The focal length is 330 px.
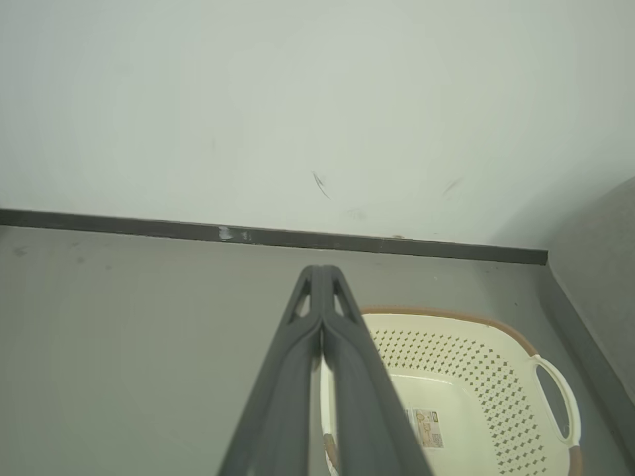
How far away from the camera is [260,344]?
1.870ft

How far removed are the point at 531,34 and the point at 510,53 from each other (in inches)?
1.34

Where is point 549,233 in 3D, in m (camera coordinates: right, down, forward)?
(0.525, -0.011, 0.706)

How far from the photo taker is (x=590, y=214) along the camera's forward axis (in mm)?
527

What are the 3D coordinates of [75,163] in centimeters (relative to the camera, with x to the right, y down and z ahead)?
(-47.1, -14.5, 62.8)

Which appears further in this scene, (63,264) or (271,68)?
(63,264)

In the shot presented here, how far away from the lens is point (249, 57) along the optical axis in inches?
19.06

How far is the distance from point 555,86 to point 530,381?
451 millimetres

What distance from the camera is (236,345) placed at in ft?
1.856

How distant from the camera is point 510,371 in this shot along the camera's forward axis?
1.494ft

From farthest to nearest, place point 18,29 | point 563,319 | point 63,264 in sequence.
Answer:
point 63,264 > point 563,319 > point 18,29

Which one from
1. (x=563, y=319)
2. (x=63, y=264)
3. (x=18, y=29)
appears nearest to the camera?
(x=18, y=29)

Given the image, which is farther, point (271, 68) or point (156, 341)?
point (156, 341)

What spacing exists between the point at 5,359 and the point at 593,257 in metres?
0.960

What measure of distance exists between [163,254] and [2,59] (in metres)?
0.420

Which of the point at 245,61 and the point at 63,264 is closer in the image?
the point at 245,61

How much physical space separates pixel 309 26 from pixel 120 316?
0.572 m

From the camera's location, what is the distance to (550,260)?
60.5cm

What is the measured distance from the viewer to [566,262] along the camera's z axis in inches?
22.12

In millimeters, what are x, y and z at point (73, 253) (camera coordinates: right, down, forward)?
(-504, 32, 672)

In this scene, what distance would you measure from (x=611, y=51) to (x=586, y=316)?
1.373ft

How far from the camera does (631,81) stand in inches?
18.50

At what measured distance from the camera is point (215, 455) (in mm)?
447
